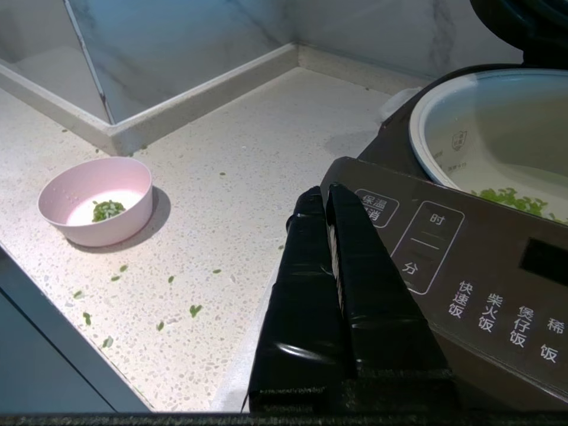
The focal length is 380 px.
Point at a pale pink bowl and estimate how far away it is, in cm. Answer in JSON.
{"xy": [105, 179], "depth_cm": 46.7}
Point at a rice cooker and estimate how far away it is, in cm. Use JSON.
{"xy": [541, 134], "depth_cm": 35.5}
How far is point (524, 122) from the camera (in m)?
0.352
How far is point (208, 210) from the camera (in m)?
0.459
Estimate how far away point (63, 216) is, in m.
0.438
